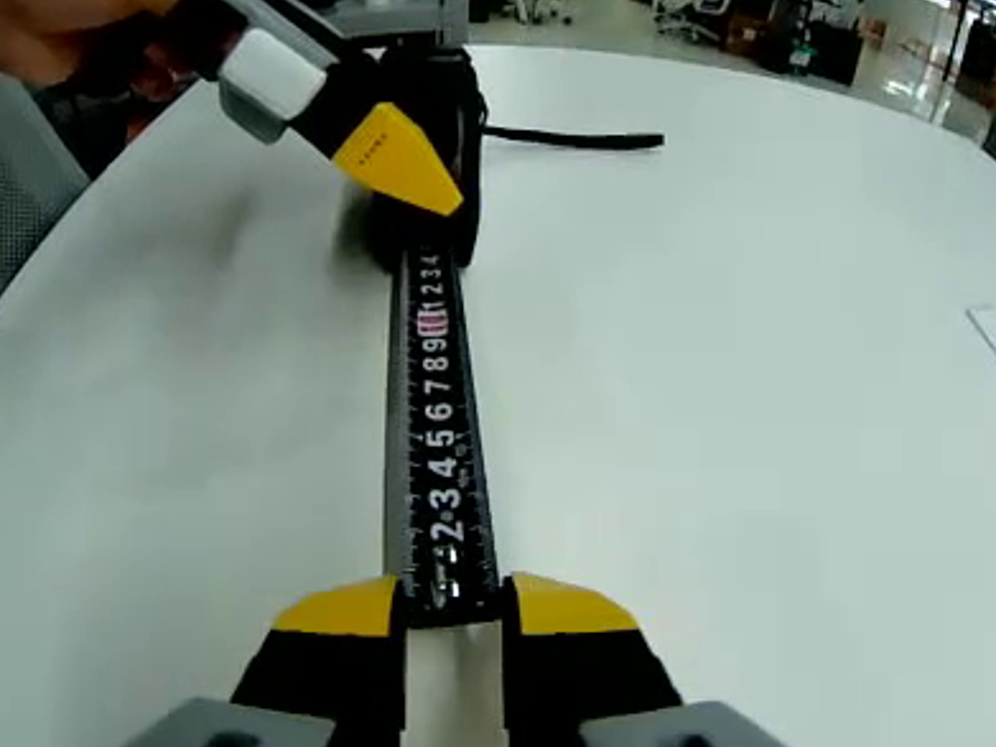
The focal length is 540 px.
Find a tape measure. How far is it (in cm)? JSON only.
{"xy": [439, 529], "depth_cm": 12.5}
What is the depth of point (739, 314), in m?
0.218
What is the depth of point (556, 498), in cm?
15.5
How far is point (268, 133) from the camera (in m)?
0.187
